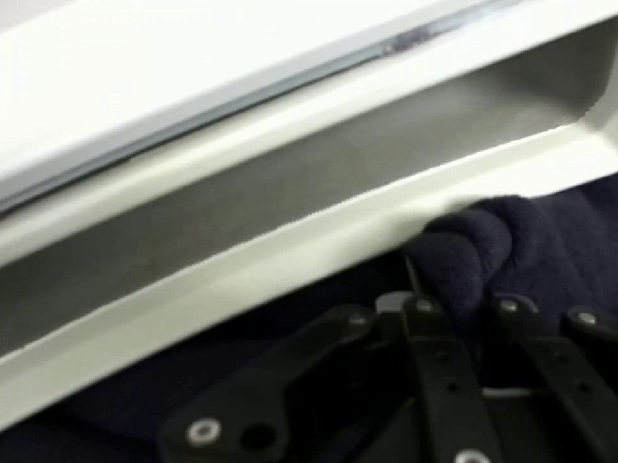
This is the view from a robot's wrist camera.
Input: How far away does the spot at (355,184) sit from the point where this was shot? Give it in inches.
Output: 6.9 inches.
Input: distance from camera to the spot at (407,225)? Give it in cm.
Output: 16.5 centimeters.
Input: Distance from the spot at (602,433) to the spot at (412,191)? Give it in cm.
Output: 11.2 centimeters.
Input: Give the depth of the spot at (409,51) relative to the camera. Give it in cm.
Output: 12.7 centimeters.
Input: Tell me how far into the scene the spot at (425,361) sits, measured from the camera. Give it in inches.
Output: 3.7 inches.
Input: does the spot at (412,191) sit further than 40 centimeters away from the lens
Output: No.
